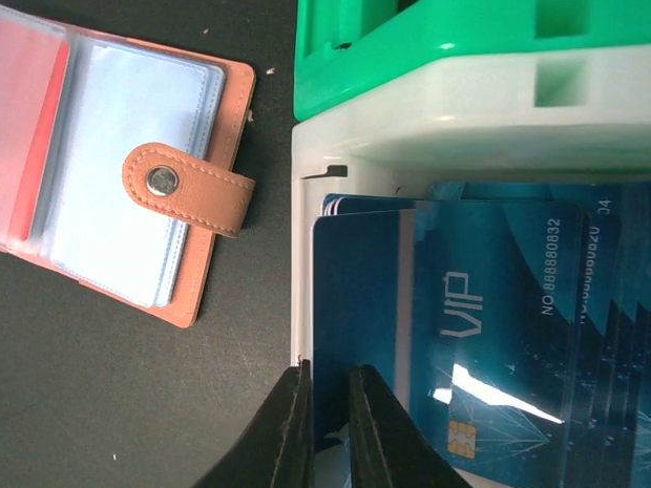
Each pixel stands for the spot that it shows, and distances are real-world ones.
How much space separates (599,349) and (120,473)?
0.197 m

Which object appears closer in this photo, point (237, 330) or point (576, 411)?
point (576, 411)

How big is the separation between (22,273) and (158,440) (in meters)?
0.101

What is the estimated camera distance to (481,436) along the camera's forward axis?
0.108 m

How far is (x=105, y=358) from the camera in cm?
18.0

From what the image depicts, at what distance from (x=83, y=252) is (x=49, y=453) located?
0.348 feet

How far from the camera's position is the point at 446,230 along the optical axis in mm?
107

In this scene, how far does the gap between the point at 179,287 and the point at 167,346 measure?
2.9 centimetres

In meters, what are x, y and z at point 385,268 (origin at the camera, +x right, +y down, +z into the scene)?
(0.014, 0.006, 0.096)

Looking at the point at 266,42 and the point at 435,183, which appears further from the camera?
the point at 266,42

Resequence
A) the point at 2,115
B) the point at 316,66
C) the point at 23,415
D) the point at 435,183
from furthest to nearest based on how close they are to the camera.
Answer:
the point at 23,415
the point at 2,115
the point at 435,183
the point at 316,66

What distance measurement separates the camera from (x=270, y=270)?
0.156 meters

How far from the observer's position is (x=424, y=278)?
10.8 centimetres

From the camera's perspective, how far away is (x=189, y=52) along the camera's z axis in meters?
0.155

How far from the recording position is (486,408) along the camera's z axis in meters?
0.107

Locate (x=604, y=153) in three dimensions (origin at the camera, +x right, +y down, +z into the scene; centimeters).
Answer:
(5.5, -1.8, 8.1)

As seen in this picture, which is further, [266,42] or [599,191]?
[266,42]

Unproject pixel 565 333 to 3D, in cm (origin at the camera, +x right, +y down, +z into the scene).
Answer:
(5.8, 2.2, 10.0)

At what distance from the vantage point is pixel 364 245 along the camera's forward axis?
88 millimetres

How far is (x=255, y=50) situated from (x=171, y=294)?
98 millimetres

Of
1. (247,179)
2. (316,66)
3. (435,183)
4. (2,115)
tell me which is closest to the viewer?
(316,66)

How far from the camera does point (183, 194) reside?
0.135 m

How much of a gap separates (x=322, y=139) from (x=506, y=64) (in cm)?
4.0
